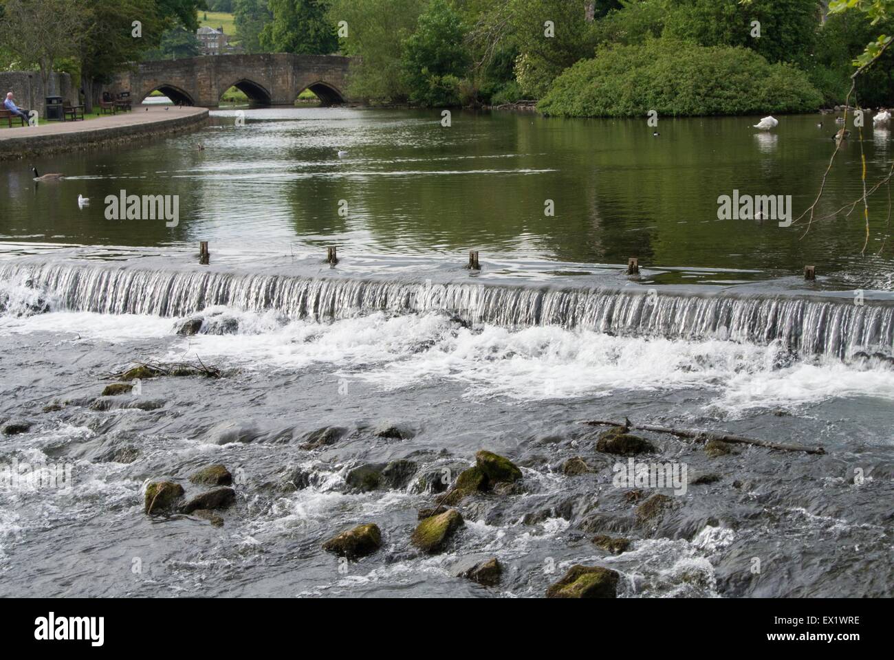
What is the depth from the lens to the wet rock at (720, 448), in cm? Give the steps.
Edges: (703, 448), (733, 448)
Real size across the view ≈ 32.9 cm
Apparent size = 733 − 703 = 30 px
Focal length ≈ 1100 px
Depth = focal length × real size ÷ apparent size = 1100 × 32.9 ÷ 30 = 1206.3 cm
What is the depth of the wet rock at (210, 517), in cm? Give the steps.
Edges: (195, 510), (223, 525)
Real size across the view ≈ 31.4 cm
Apparent size = √((223 − 195)² + (525 − 510)²) = 32 px
Depth = focal length × real size ÷ apparent size = 1100 × 31.4 ÷ 32 = 1079.4 cm
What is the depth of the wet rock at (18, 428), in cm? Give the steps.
Edges: (2, 430), (30, 427)
Real size across the view ≈ 35.7 cm
Apparent size = √((30 − 2)² + (430 − 427)²) = 28 px
Depth = focal length × real size ÷ apparent size = 1100 × 35.7 ÷ 28 = 1402.5 cm
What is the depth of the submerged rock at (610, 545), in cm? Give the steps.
Edges: (591, 540), (630, 546)
Real size across the view ≈ 36.1 cm
Apparent size = √((630 − 591)² + (546 − 540)²) = 39 px
Depth = focal length × real size ÷ apparent size = 1100 × 36.1 ÷ 39 = 1018.2 cm
